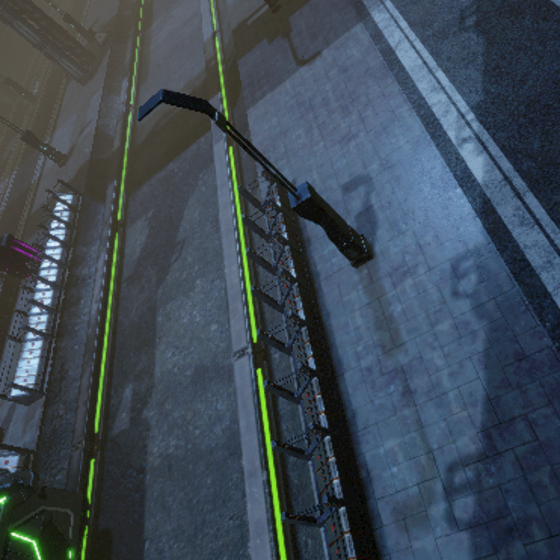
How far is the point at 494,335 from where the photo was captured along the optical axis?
8.36m

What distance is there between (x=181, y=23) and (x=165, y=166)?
1378cm

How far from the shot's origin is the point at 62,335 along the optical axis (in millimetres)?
18954

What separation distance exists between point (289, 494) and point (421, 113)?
380 inches

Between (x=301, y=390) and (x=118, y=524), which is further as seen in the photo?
(x=118, y=524)

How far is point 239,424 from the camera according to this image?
1162 centimetres

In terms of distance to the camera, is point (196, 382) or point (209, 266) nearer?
point (196, 382)

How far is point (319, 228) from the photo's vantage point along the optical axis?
12443mm

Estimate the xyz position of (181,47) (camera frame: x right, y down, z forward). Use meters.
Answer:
(-5.71, -13.71, 28.55)

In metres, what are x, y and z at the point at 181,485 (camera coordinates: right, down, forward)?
(-2.53, 5.36, 12.91)

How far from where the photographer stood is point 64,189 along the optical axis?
26142 mm

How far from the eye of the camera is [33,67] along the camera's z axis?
4881cm

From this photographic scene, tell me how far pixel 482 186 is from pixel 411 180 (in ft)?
5.85

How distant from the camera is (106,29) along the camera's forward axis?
3752cm

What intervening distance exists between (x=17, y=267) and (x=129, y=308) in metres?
6.55

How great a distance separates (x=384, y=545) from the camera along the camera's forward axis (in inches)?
314

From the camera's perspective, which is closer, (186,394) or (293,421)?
(293,421)

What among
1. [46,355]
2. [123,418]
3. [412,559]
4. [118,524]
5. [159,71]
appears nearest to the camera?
[412,559]

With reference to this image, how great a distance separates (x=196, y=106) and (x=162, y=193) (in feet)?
46.6

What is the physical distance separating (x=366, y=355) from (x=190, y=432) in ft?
20.4

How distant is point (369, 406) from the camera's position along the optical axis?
30.4 ft

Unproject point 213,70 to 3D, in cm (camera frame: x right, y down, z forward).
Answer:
(-301, -968, 2228)

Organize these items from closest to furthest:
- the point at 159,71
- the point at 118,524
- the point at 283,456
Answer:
the point at 283,456, the point at 118,524, the point at 159,71
